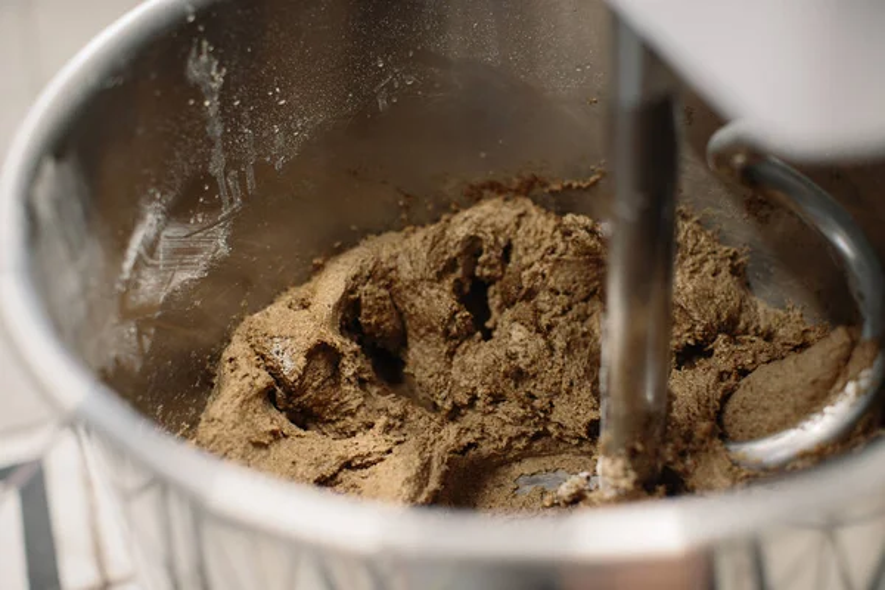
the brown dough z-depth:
539 mm.
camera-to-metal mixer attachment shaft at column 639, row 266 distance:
400 mm.
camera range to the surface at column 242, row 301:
554 mm.
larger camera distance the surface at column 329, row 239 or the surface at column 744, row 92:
The surface at column 329, row 239.
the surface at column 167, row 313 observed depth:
517 mm.
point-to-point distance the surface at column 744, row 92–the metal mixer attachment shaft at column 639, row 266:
57 mm.
